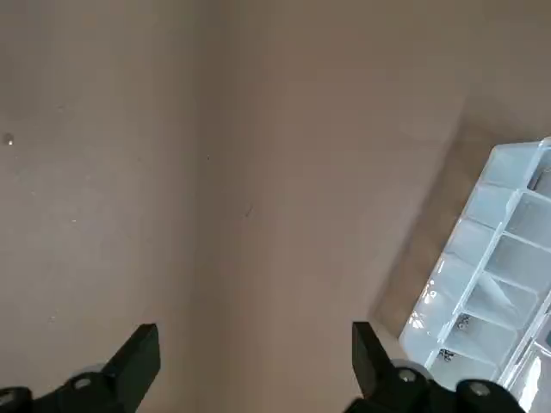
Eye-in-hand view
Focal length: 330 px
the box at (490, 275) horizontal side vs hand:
Right
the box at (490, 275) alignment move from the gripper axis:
Right: 28.9cm / down: 6.7cm
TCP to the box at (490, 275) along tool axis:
27.5cm
